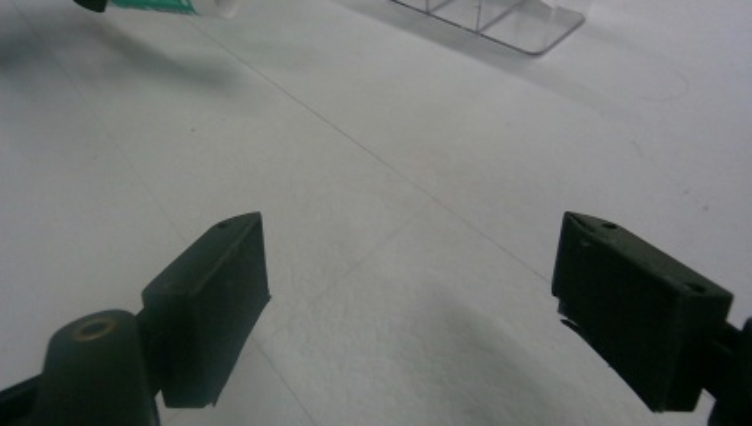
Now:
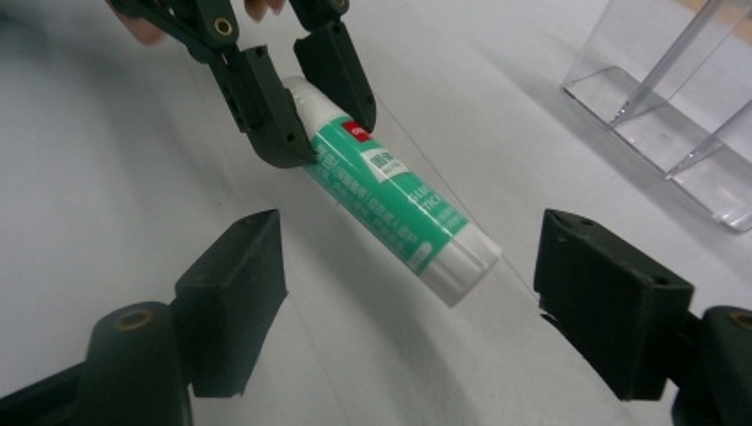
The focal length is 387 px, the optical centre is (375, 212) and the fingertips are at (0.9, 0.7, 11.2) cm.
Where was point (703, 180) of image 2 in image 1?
[510, 28]
